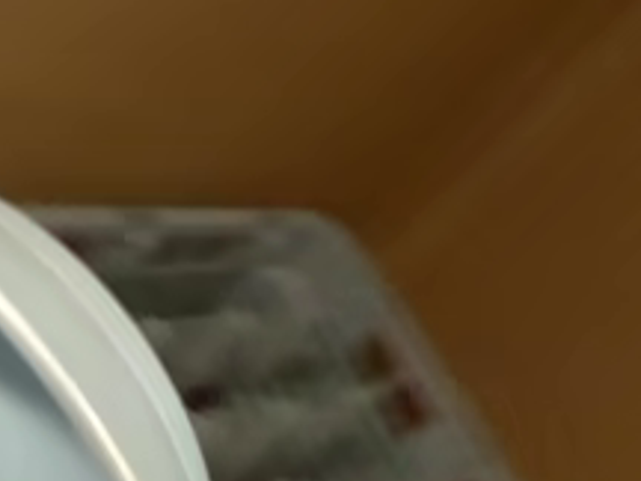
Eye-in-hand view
1. is the point at [387, 16] further away than 20 centimeters from cam
A. Yes B. No
A
2. Tell me if the point at [170, 194] is beyond 66 centimeters from the camera.
A. Yes B. No
B
3. Estimate the distance from the camera to the point at [589, 357].
A. 13.6 centimeters B. 6.5 centimeters C. 28.7 centimeters D. 60.6 centimeters
D
4. Camera-wise, the point at [10, 461] or the point at [265, 434], which is closer?
A. the point at [265, 434] B. the point at [10, 461]
B
5. From where this photo was taken, how far away is the point at [479, 182]?
A. 64.1 centimeters B. 122.7 centimeters
A
6. What's the depth of the point at [467, 375] in this frame?
A. 33.3 centimeters B. 17.0 centimeters C. 127.6 centimeters D. 65.2 centimeters
D
7. Distance between the point at [170, 194] and the point at [10, 461] please
A. 35.9 centimeters B. 16.8 centimeters
A
8. I want to know how far the point at [265, 434] is from the point at [467, 375].
A. 10.3 centimeters B. 82.2 centimeters C. 20.6 centimeters D. 41.2 centimeters
C
